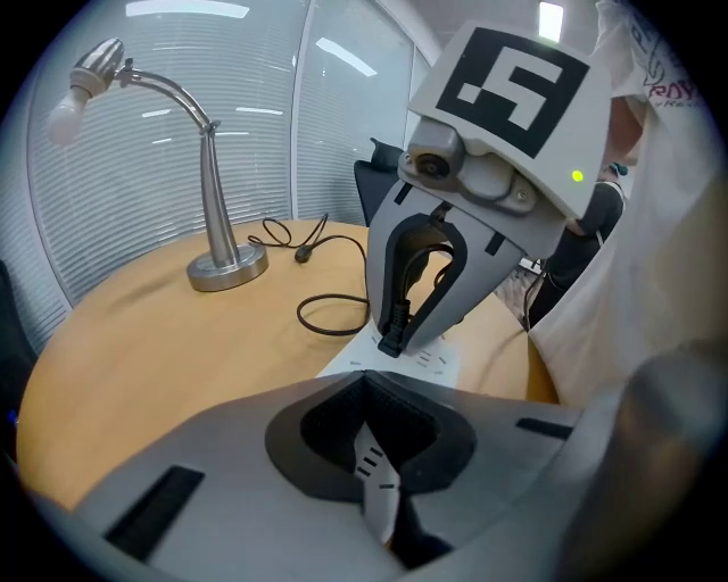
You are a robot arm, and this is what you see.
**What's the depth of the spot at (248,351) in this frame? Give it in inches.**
Roughly 5.7 in.

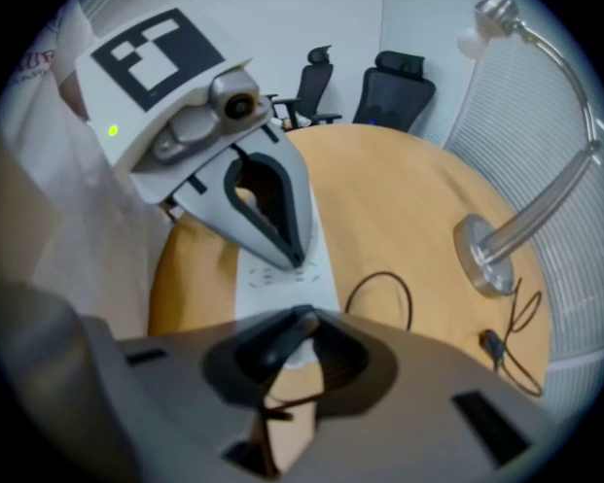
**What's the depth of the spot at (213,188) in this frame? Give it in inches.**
Roughly 3.8 in.

